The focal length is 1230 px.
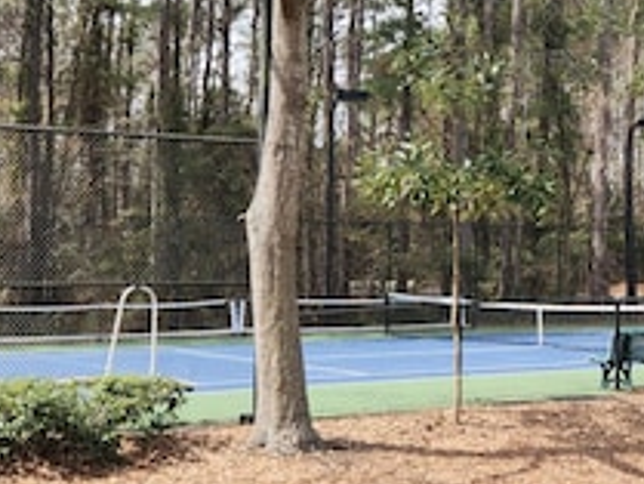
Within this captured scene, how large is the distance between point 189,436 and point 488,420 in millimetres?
2664

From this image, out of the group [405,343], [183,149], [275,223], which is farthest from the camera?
[183,149]

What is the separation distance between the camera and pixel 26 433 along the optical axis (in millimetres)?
9754

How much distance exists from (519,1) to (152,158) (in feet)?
32.6

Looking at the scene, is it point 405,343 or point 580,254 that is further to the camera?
point 580,254

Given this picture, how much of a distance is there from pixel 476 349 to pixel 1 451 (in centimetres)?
1138

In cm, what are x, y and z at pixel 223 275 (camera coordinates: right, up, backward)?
(-186, -65, -2520)

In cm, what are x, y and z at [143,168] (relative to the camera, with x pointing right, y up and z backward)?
(-463, 200, -3436)

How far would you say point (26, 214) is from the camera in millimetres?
27563

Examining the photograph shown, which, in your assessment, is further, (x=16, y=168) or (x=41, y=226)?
(x=16, y=168)

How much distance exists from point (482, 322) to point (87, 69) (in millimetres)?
12840

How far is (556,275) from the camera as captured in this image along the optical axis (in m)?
32.1

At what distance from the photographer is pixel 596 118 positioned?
1391 inches

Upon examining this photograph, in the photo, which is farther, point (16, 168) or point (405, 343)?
point (16, 168)

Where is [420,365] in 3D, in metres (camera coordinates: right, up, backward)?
(1.39, -1.72, -17.41)

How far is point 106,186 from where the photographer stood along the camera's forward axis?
107 feet

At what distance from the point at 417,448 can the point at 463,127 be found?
21.3 meters

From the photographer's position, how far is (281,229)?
998cm

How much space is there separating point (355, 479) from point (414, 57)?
374 centimetres

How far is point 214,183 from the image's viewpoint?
30.8 m

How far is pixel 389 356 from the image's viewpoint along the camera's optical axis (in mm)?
19075

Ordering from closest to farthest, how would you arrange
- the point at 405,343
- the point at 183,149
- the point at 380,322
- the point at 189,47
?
the point at 405,343
the point at 380,322
the point at 183,149
the point at 189,47

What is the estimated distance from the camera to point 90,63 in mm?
33077
